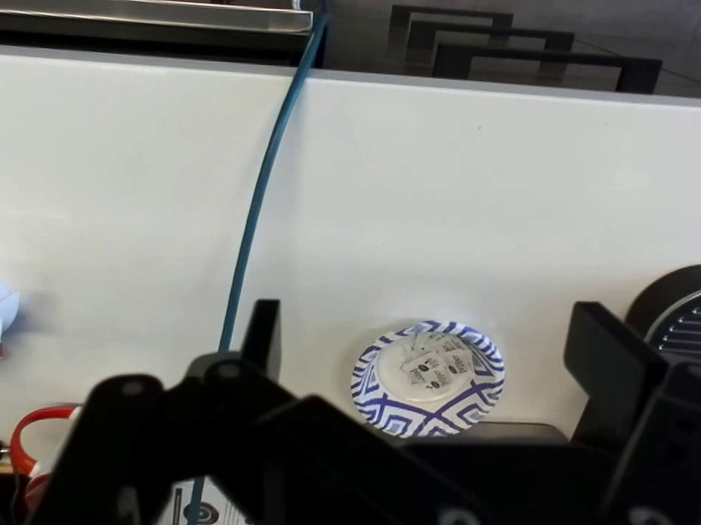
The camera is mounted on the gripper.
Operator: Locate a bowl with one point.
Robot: x=410, y=419
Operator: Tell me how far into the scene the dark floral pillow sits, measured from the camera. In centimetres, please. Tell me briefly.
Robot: I don't see a dark floral pillow.
